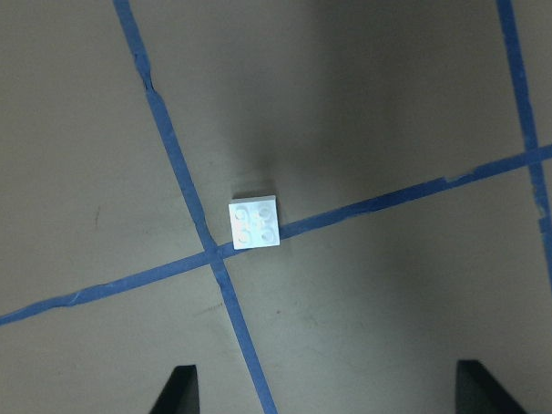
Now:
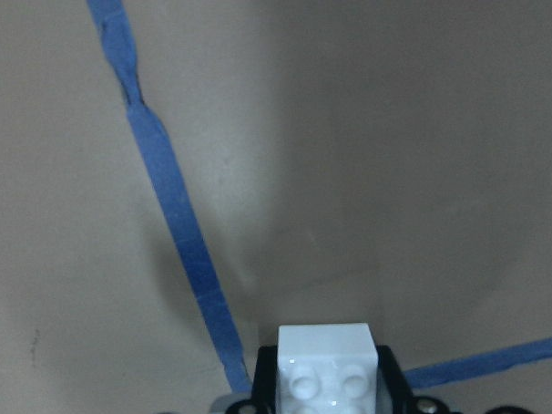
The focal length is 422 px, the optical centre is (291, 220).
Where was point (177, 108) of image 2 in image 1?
[168, 90]
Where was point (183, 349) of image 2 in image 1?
[174, 215]
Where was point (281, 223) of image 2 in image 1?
[219, 145]
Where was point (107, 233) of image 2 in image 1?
[135, 153]
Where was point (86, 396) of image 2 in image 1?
[123, 244]
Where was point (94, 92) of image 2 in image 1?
[130, 84]
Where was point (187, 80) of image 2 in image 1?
[172, 77]
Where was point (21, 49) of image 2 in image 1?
[97, 65]
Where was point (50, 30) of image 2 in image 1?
[111, 57]
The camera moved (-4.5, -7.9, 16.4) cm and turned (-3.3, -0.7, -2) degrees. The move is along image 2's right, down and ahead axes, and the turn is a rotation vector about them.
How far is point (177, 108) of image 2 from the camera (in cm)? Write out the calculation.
Same point in image 1: (168, 90)
Lens distortion: small
Without the rotation = (168, 90) rotated by (3.3, 0.7, 2) degrees = (176, 59)
Disparity in y = 59 − 108 = -49 px
Pixels from centre = 59 − 220 = -161 px
Depth = (focal length × move down − pixels from centre × move ahead) ÷ disparity = (422 × (-7.9) − (-161) × 16.4) ÷ (-49) = (-3333.8 − (-2640.4)) ÷ (-49) = -693.4 ÷ (-49) = 14.2 cm
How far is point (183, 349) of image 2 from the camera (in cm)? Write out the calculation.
Same point in image 1: (174, 215)
Lens distortion: small
Without the rotation = (174, 215) rotated by (3.3, 0.7, 2) degrees = (180, 187)
Disparity in y = 187 − 349 = -162 px
Pixels from centre = 187 − 220 = -33 px
Depth = (focal length × move down − pixels from centre × move ahead) ÷ disparity = (422 × (-7.9) − (-33) × 16.4) ÷ (-162) = (-3333.8 − (-541.2)) ÷ (-162) = -2792.6 ÷ (-162) = 17.2 cm
